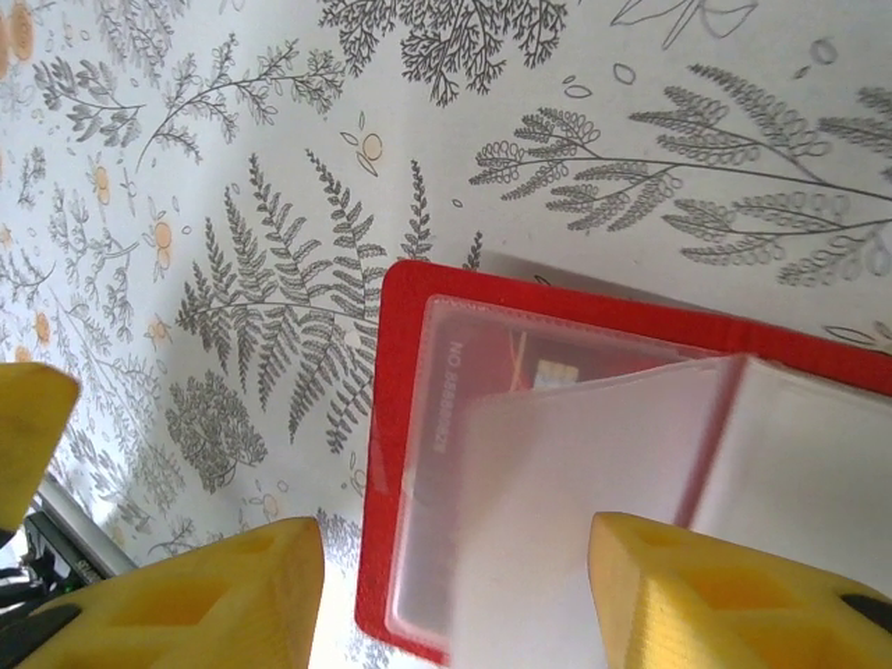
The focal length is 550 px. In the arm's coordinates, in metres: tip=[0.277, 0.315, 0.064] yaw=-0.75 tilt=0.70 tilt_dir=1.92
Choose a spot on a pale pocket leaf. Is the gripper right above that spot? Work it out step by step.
Pale pocket leaf: pixel (572, 488)
Spot straight below the gripper: (549, 474)
Error right in the image: about 0.005 m
Error up in the image: about -0.002 m
Image right, in the arm's axes = (cos(yaw), sin(yaw)) = (cos(-0.75), sin(-0.75)) = (0.732, -0.682)
Image up, in the arm's axes = (-sin(yaw), cos(yaw)) = (0.682, 0.732)
Move = error right * image right + error up * image up = 0.005 * (0.732, -0.682) + (-0.002) * (0.682, 0.732) = (0.002, -0.005) m
New position = tip + move = (0.277, 0.315) + (0.002, -0.005) = (0.279, 0.310) m
Distance to move = sqrt(0.002^2 + (-0.005)^2) = 0.005 m
Lined up (within 0.02 m)? 0.005 < 0.02, so yes
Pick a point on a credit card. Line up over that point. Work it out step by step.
Credit card: pixel (545, 370)
Spot straight below the gripper: (549, 474)
Error right in the image: about 0.000 m
Error up in the image: about 0.025 m
Image right, in the arm's axes = (cos(yaw), sin(yaw)) = (cos(-0.75), sin(-0.75)) = (0.732, -0.682)
Image up, in the arm's axes = (-sin(yaw), cos(yaw)) = (0.682, 0.732)
Move = error right * image right + error up * image up = 0.000 * (0.732, -0.682) + 0.025 * (0.682, 0.732) = (0.017, 0.018) m
New position = tip + move = (0.277, 0.315) + (0.017, 0.018) = (0.294, 0.333) m
Distance to move = sqrt(0.017^2 + 0.018^2) = 0.025 m
Lined up to begin with (within 0.02 m)? 0.025 >= 0.02, so no
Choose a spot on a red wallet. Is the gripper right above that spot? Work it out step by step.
Red wallet: pixel (404, 349)
Spot straight below the gripper: (549, 474)
Error right in the image: about -0.027 m
Error up in the image: about 0.029 m
Image right, in the arm's axes = (cos(yaw), sin(yaw)) = (cos(-0.75), sin(-0.75)) = (0.732, -0.682)
Image up, in the arm's axes = (-sin(yaw), cos(yaw)) = (0.682, 0.732)
Move = error right * image right + error up * image up = -0.027 * (0.732, -0.682) + 0.029 * (0.682, 0.732) = (0.000, 0.040) m
New position = tip + move = (0.277, 0.315) + (0.000, 0.040) = (0.277, 0.355) m
Distance to move = sqrt(0.000^2 + 0.040^2) = 0.040 m
Lined up (within 0.02 m)? 0.040 >= 0.02, so no
